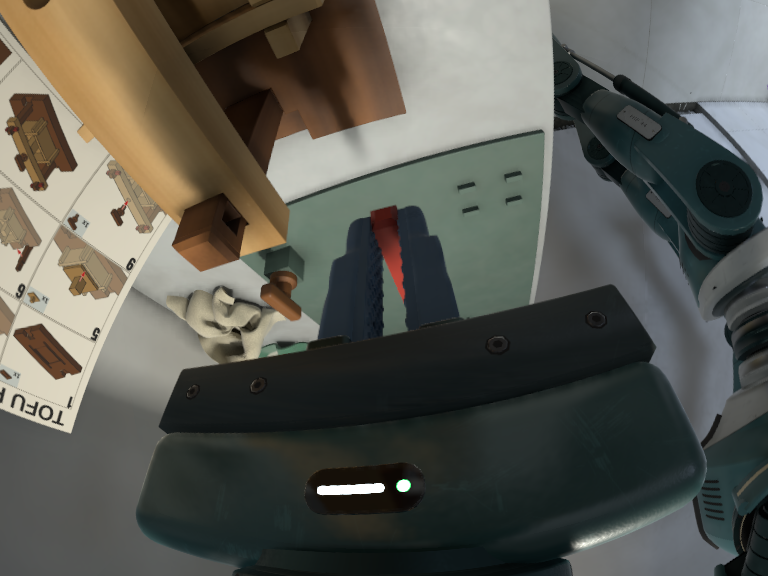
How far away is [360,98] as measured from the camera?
222 millimetres

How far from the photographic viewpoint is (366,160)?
321mm

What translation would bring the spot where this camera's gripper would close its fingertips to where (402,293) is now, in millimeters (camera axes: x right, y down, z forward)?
(8, 29, 35)

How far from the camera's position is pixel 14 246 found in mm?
167

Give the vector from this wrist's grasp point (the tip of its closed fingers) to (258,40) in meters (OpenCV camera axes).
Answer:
(-0.087, -0.140, 0.019)

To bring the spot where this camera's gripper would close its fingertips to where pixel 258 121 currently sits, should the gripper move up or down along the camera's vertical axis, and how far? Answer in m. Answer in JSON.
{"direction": "up", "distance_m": 0.078}

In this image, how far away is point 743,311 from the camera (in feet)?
0.887

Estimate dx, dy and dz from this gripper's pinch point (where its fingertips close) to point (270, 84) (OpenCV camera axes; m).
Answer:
(-0.085, -0.122, 0.051)

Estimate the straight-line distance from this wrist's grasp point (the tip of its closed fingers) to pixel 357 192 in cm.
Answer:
21.3

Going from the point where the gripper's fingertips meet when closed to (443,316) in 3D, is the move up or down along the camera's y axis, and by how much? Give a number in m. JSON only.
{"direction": "down", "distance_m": 0.034}

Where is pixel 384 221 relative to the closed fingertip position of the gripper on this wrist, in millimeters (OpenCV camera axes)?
(-2, -2, -12)

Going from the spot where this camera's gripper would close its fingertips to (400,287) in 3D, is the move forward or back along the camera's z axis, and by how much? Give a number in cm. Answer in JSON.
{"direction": "forward", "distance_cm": 3.0}

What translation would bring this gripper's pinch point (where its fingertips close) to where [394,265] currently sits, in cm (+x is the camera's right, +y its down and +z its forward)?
(0.3, 1.5, 1.2)

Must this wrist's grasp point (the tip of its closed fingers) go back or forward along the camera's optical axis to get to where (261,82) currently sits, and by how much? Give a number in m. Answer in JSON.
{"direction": "forward", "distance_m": 0.048}

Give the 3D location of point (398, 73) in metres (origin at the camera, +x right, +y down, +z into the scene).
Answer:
(0.012, -0.181, 0.241)

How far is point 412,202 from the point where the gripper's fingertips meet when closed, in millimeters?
230

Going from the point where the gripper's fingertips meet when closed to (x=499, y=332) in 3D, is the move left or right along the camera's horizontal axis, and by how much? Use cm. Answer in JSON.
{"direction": "right", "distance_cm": 2.0}

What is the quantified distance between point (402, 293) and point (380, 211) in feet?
0.193
